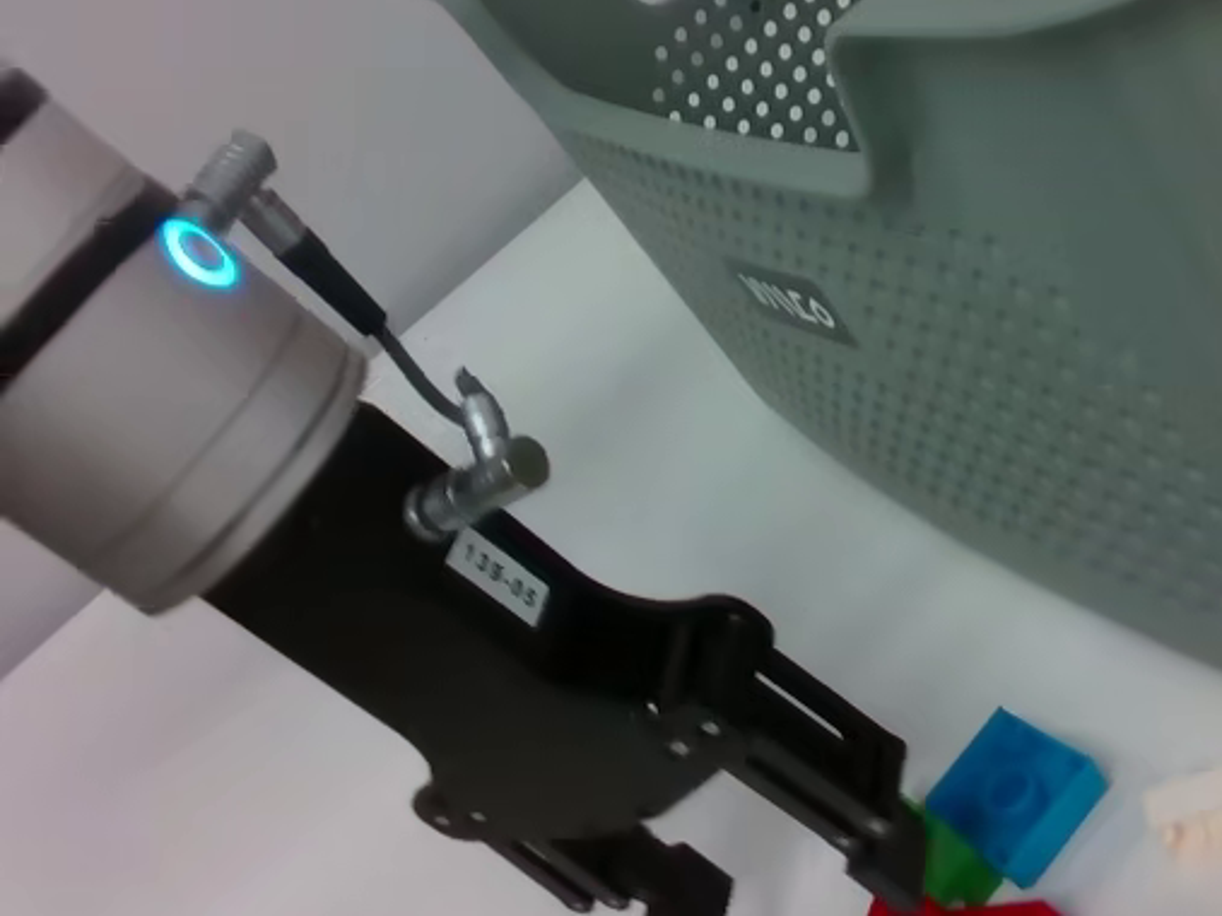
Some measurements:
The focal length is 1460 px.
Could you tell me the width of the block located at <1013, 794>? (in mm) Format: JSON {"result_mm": 32}
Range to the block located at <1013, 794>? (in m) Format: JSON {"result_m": 0.333}
